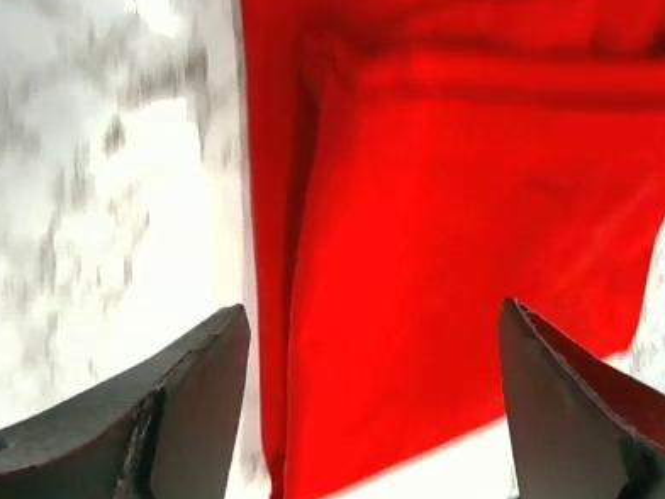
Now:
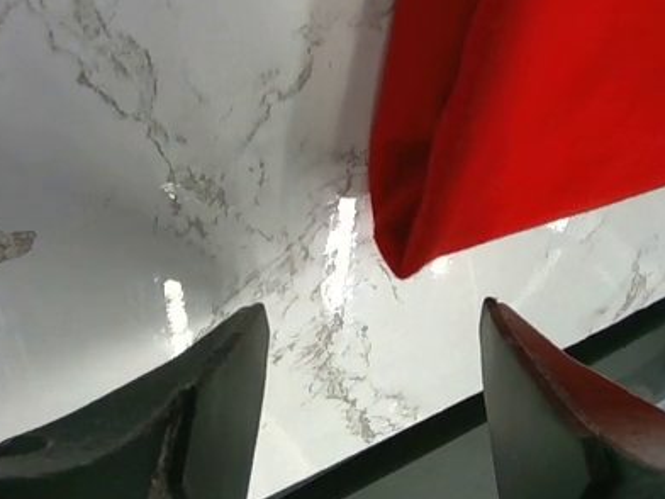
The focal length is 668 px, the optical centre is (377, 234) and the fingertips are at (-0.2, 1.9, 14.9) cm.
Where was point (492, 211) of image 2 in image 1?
[336, 463]
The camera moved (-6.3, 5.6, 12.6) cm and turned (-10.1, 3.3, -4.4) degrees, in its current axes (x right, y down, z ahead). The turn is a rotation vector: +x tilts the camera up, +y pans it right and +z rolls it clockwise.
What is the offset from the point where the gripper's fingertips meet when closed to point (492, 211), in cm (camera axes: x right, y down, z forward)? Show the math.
Same point in image 1: (336, 463)
Lens distortion: small
Without the rotation = (336, 463) rotated by (10.1, -3.3, 4.4) degrees = (287, 334)
Disparity in x = 287 - 492 = -205 px
Pixels from centre = 287 - 377 = -90 px
Depth = (focal length * move right - pixels from centre * move ahead) / disparity = (668 * (-6.3) - (-90) * 12.6) / (-205) = (-4208.4 - (-1134)) / (-205) = -3074.4 / (-205) = 15.0 cm
Right of the camera = (x - centre x) * depth / focal length = (492 - 377) * 15.0 / 668 = 2.6 cm
Down from the camera = (y - centre y) * depth / focal length = (211 - 234) * 15.0 / 668 = -0.5 cm
Offset = (right, down, depth) - fingertips = (2.6, -0.5, 15.0) - (-0.2, 1.9, 14.9) = (2.8, -2.4, 0.1) cm
Is that point where the fingertips would close? no
